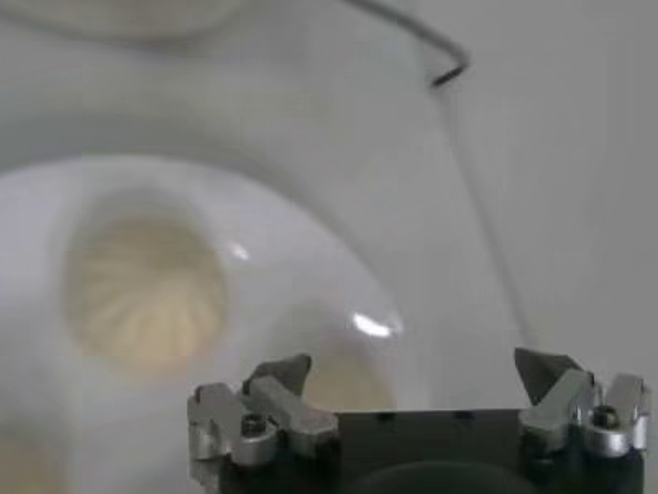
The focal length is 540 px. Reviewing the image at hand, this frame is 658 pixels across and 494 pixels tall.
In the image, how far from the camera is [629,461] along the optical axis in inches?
5.52

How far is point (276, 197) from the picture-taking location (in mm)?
355

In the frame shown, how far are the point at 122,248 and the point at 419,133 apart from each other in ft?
1.030

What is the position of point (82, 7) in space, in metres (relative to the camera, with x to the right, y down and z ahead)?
(-0.153, -0.151, 0.361)

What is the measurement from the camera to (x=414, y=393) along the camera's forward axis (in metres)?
0.367

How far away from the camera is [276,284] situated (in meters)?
0.353

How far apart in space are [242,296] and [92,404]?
9.9cm

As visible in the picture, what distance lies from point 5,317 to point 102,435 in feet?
0.235

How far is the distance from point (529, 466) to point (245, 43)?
0.382m

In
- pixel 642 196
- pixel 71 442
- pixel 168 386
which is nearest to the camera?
pixel 71 442

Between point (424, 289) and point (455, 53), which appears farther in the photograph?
point (455, 53)

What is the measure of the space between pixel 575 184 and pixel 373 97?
0.638ft

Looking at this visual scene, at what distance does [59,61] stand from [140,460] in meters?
0.234

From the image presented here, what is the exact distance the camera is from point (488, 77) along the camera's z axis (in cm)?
49.2

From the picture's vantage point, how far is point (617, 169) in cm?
39.8

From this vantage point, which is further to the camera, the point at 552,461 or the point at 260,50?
the point at 260,50

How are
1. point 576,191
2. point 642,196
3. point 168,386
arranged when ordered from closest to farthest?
point 168,386
point 642,196
point 576,191

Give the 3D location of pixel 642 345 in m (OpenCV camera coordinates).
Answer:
(0.248, 0.078, 0.398)

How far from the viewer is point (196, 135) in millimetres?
375

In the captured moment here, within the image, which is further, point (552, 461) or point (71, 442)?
point (71, 442)

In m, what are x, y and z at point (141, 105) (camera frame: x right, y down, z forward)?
(-0.117, -0.090, 0.362)

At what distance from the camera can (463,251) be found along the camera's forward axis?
47.9 centimetres

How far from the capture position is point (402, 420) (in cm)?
16.7
